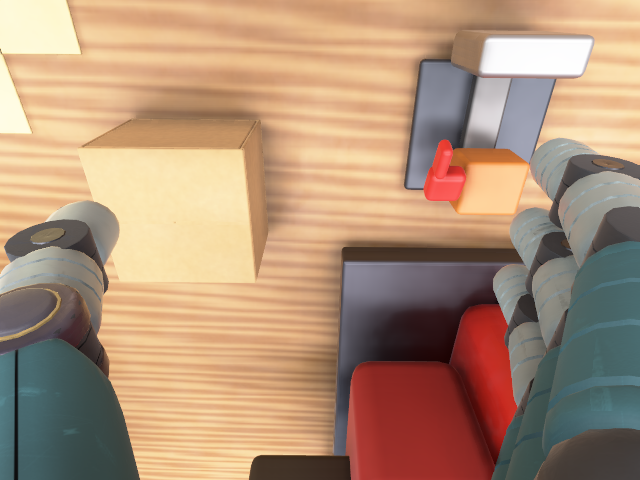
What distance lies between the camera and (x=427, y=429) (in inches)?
12.34

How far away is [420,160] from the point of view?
334mm

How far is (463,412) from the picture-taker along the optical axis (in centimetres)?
32.8

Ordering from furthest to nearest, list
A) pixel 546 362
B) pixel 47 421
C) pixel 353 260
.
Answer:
pixel 353 260, pixel 546 362, pixel 47 421

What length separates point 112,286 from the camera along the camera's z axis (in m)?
0.420

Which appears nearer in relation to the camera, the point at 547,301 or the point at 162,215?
the point at 547,301

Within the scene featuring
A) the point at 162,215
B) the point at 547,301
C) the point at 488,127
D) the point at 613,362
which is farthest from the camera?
the point at 488,127

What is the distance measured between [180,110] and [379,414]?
310 mm

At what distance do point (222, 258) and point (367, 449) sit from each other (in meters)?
0.191

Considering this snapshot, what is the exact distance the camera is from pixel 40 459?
0.263ft

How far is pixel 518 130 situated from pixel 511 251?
124mm

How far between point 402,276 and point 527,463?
0.936 ft

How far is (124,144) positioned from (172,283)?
0.641ft

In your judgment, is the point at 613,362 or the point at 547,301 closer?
the point at 613,362

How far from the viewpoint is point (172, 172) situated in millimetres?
262

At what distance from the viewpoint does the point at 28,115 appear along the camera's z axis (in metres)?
0.326

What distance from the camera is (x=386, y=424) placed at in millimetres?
317

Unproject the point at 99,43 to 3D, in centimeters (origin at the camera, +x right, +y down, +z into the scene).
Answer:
(-17.3, -15.4, 29.7)

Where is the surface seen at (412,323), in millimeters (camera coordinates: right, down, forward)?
(99, 89, 405)

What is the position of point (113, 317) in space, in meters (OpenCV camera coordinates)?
(-0.241, 0.091, 0.443)

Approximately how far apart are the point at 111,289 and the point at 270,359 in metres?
0.202

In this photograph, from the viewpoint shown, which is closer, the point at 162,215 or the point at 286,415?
the point at 162,215

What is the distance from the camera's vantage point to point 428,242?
38.9 centimetres
